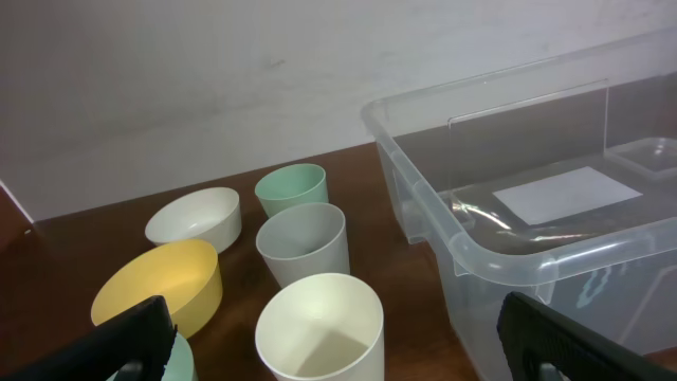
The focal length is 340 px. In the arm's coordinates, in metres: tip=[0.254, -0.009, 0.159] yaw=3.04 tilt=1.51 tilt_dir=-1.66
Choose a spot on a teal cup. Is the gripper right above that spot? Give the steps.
Teal cup: at (292, 185)
Going straight down, the gripper lands: below the picture
Offset right in the picture: about -0.075 m
Offset up in the picture: about 0.285 m
Picture right, in the arm's axes = (cos(yaw), sin(yaw)) = (cos(3.04), sin(3.04)) = (-0.995, 0.101)
Picture up, in the arm's axes = (-sin(yaw), cos(yaw)) = (-0.101, -0.995)
Move = offset right * picture right + offset up * picture up = -0.075 * (-0.995, 0.101) + 0.285 * (-0.101, -0.995) = (0.046, -0.291) m
Goal = tip + move = (0.254, -0.009) + (0.046, -0.291) = (0.300, -0.300) m
Distance to move = sqrt(0.046^2 + (-0.291)^2) = 0.295 m
Lined up (within 0.02 m)? 0.295 >= 0.02, so no
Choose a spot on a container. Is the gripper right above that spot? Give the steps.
Container: at (527, 149)
Going straight down, the gripper lands: below the picture
Offset right in the picture: about 0.208 m
Offset up in the picture: about 0.322 m
Picture right, in the arm's axes = (cos(yaw), sin(yaw)) = (cos(3.04), sin(3.04)) = (-0.995, 0.101)
Picture up, in the arm's axes = (-sin(yaw), cos(yaw)) = (-0.101, -0.995)
Move = offset right * picture right + offset up * picture up = 0.208 * (-0.995, 0.101) + 0.322 * (-0.101, -0.995) = (-0.239, -0.299) m
Goal = tip + move = (0.254, -0.009) + (-0.239, -0.299) = (0.015, -0.308) m
Distance to move = sqrt((-0.239)^2 + (-0.299)^2) = 0.383 m
Lined up (within 0.02 m)? 0.383 >= 0.02, so no
